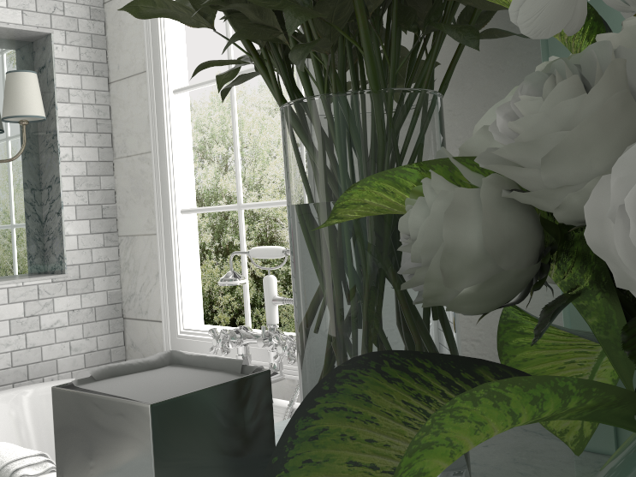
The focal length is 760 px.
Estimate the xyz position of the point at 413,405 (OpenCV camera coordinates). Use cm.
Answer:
(5, 8, 37)

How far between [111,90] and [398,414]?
135 inches

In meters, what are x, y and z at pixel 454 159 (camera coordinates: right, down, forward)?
(0.07, -0.04, 0.39)

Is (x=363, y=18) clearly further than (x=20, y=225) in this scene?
No

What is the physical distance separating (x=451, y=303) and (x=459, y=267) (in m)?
0.02

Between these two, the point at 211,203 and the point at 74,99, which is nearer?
the point at 74,99

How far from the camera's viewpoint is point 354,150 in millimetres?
543

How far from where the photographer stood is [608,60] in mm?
347

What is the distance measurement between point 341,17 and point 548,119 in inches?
9.2

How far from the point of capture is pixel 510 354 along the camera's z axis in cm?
58

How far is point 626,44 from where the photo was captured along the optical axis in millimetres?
365

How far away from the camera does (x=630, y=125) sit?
32 cm

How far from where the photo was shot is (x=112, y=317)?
11.6 ft

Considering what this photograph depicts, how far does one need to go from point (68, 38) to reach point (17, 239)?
3.10 ft

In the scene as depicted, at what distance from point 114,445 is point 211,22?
0.33 metres

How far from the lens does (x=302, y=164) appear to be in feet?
1.85

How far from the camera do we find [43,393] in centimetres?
299

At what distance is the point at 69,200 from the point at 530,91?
129 inches

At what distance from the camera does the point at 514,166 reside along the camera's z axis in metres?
0.34

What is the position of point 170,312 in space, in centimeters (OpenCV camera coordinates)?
(-64, 32, 331)

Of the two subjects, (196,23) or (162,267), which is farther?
(162,267)

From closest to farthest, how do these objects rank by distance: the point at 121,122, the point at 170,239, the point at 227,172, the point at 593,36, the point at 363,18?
the point at 593,36
the point at 363,18
the point at 170,239
the point at 121,122
the point at 227,172

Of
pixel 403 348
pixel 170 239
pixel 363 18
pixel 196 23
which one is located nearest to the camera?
pixel 363 18
